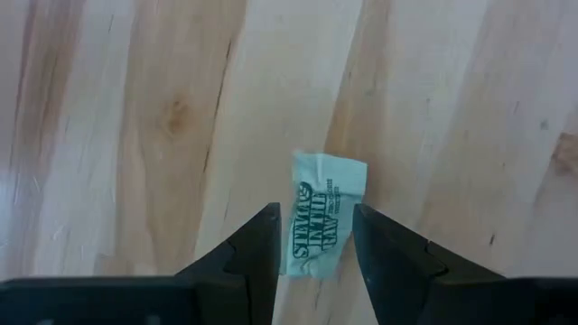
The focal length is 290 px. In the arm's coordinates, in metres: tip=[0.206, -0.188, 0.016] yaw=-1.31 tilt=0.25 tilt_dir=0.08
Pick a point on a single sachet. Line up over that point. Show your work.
Single sachet: at (325, 211)
Going straight down, the gripper lands at: (317, 214)
Offset right in the image ≈ 0.002 m
Offset up in the image ≈ 0.001 m
Image right, in the arm's axes = (cos(yaw), sin(yaw)) = (cos(-1.31), sin(-1.31)) = (0.258, -0.966)
Image up, in the arm's axes = (-sin(yaw), cos(yaw)) = (0.966, 0.258)
Move = offset right × image right + offset up × image up = 0.002 × (0.258, -0.966) + 0.001 × (0.966, 0.258) = (0.001, -0.002) m
Target = tip + move = (0.206, -0.188) + (0.001, -0.002) = (0.207, -0.190) m
Distance to move = √(0.001² + (-0.002)²) = 0.002 m
Lined up to begin with (within 0.02 m)? 0.002 < 0.02, so yes
